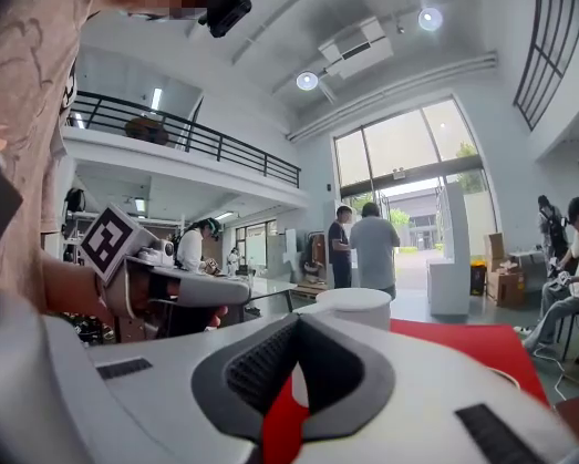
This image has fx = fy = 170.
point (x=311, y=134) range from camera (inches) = 155
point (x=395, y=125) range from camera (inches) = 116
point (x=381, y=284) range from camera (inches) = 59
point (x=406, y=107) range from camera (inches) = 104
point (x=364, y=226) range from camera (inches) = 64
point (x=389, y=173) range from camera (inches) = 124
